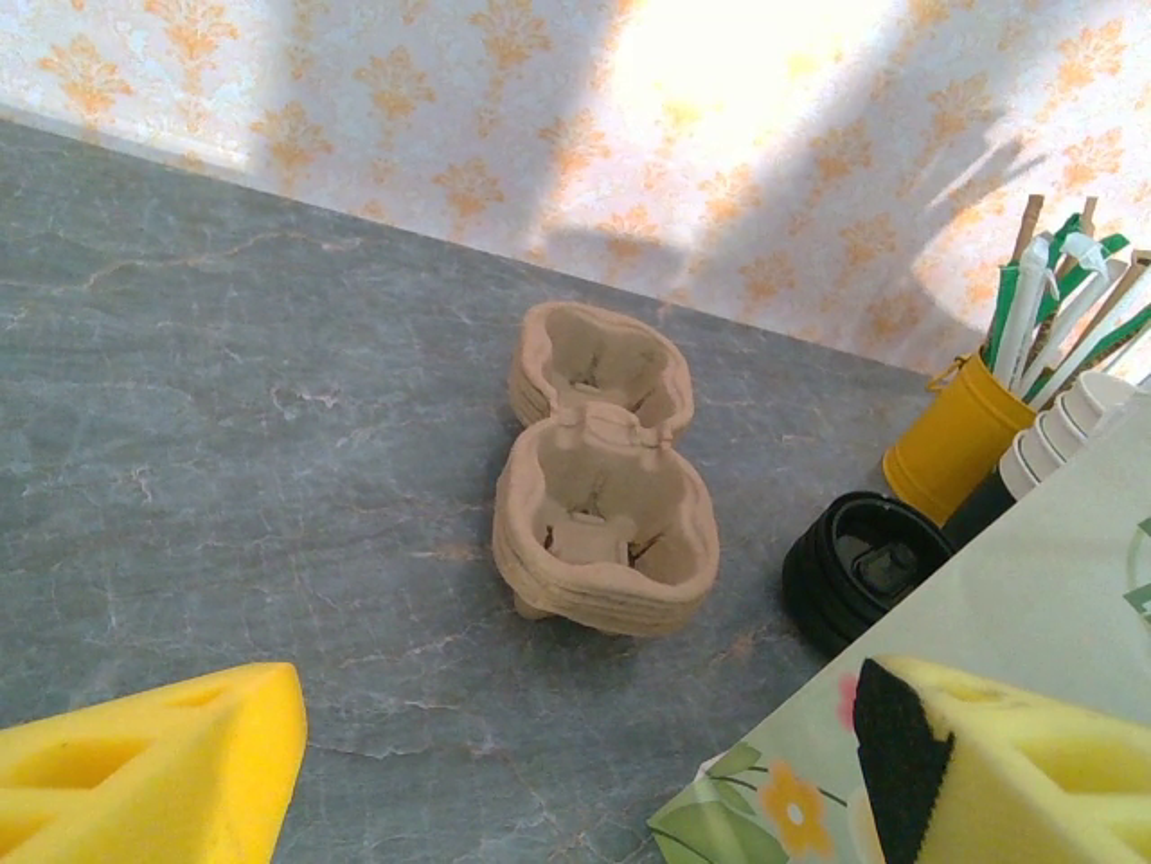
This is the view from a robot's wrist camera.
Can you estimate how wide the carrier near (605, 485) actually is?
4.1 inches
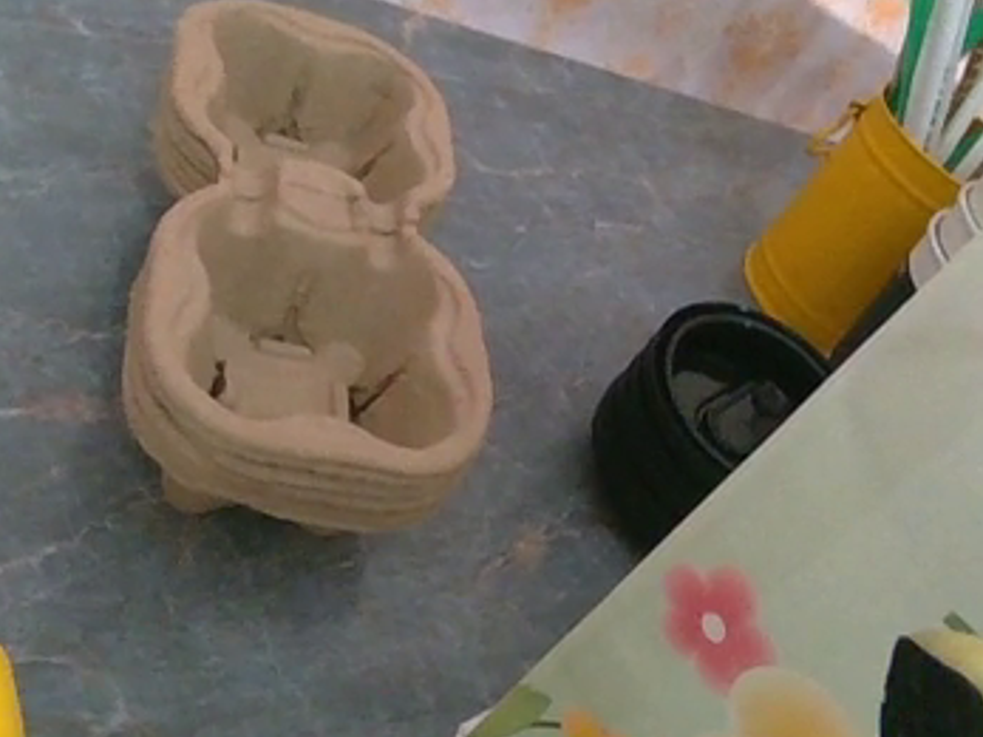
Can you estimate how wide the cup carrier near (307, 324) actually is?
4.1 inches
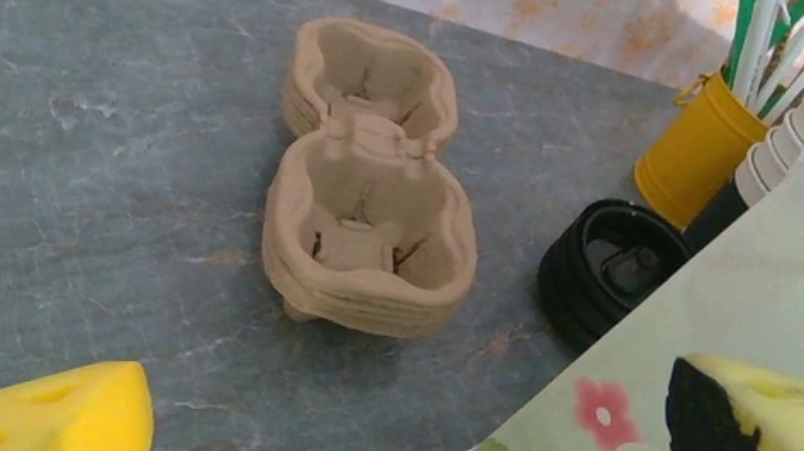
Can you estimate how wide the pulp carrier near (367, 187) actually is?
4.0 inches
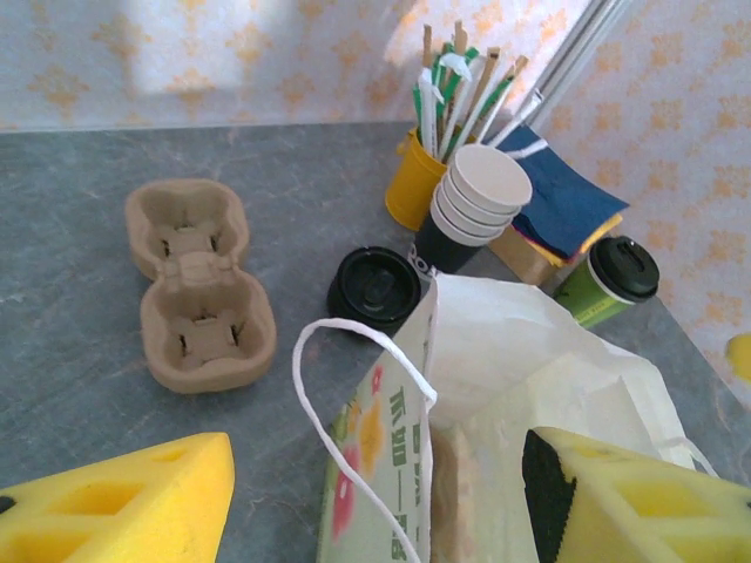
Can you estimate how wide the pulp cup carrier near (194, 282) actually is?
3.6 inches
